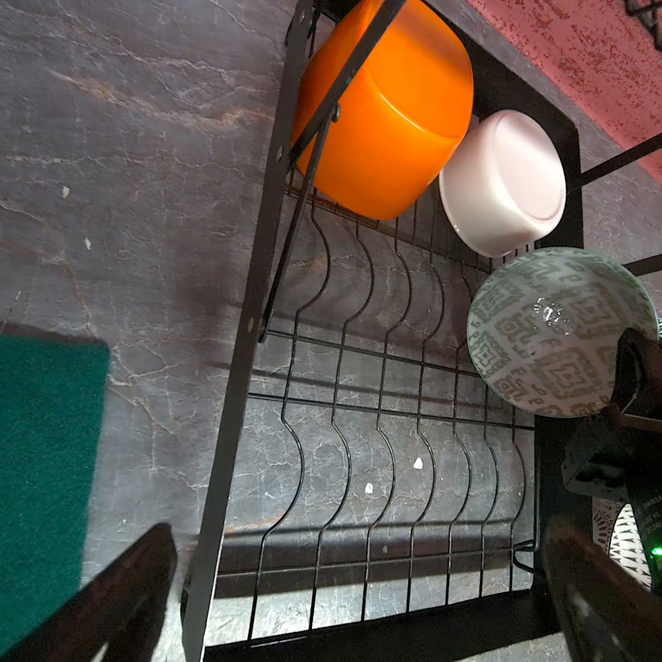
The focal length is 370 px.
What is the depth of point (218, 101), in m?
0.260
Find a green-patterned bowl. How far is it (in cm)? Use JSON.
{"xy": [553, 309], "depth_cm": 29.1}
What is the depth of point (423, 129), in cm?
21.0
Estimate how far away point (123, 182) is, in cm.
22.4
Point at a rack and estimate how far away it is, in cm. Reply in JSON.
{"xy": [391, 564], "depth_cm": 27.5}
